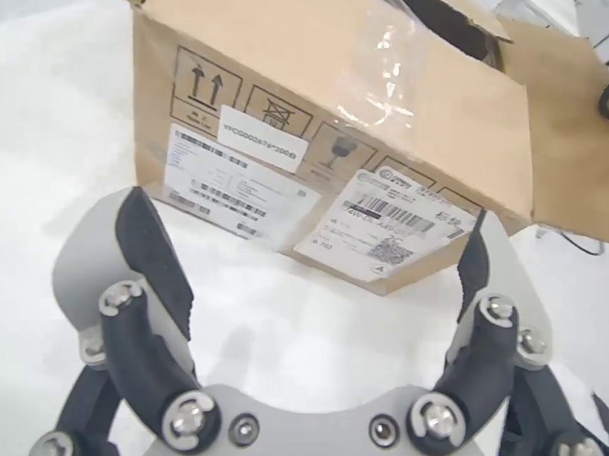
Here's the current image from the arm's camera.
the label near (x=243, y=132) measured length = 5.0 cm
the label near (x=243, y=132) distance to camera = 18.6 cm
